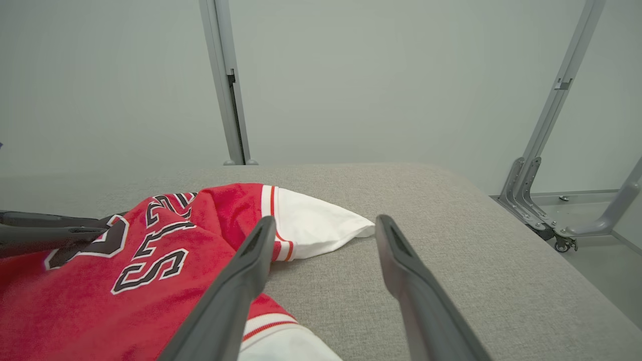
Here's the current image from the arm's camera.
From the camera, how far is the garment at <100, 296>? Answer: 18.6 centimetres
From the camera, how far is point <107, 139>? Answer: 74.7 centimetres
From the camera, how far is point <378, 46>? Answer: 68.2 centimetres
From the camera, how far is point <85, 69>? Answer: 64.4 centimetres
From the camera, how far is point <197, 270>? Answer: 18.6 centimetres
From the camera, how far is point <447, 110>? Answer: 79.1 centimetres
